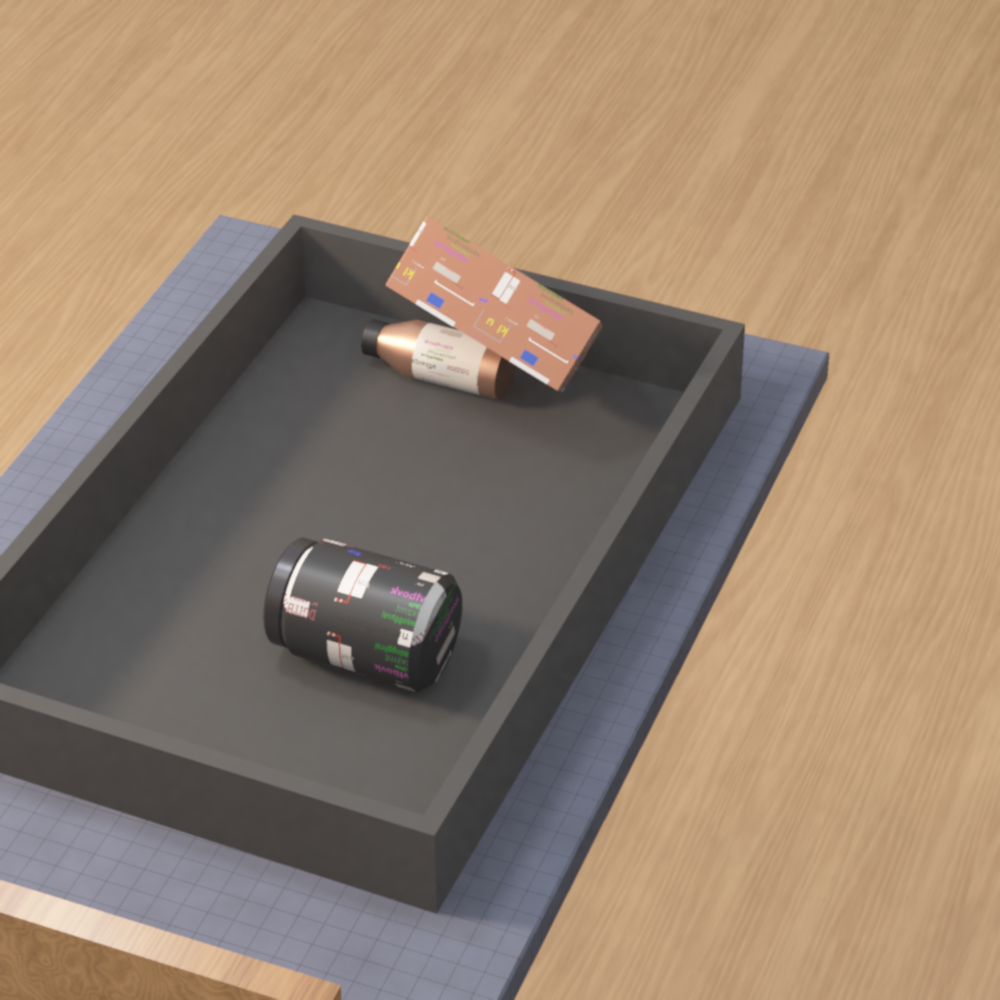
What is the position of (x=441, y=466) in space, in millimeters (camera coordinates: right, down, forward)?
(-46, -26, 2199)

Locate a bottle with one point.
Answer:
[439, 356]

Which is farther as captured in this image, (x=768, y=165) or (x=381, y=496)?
(x=768, y=165)

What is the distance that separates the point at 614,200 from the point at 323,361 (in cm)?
186.0

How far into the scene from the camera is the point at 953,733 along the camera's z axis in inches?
128.23

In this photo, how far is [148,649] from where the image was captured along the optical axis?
2039mm

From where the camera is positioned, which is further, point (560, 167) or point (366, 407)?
point (560, 167)

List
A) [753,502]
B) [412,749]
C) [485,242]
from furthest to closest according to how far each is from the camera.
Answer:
[485,242] > [753,502] > [412,749]

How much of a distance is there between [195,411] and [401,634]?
0.366 m

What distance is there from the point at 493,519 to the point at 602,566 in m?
0.164

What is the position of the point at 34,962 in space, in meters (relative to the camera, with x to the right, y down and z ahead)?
(-0.248, 0.246, 1.489)

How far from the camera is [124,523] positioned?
2148 millimetres

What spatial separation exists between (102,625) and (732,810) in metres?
1.264

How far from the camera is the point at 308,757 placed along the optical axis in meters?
1.954

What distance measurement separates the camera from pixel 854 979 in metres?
2.975

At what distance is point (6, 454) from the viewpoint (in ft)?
12.020

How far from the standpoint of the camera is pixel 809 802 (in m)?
3.174

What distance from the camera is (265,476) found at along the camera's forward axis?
86.24 inches
